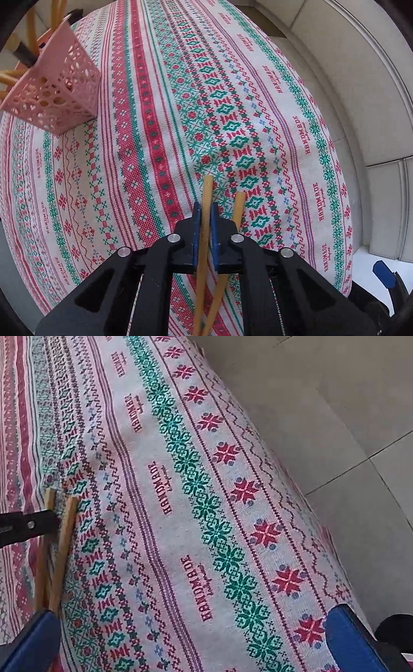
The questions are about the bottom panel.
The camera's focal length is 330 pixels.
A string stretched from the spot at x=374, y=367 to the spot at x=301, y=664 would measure 53.8 cm.
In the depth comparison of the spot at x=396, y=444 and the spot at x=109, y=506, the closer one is the spot at x=109, y=506.
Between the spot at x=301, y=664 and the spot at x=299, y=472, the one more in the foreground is the spot at x=301, y=664.
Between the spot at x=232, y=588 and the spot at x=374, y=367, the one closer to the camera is the spot at x=232, y=588.
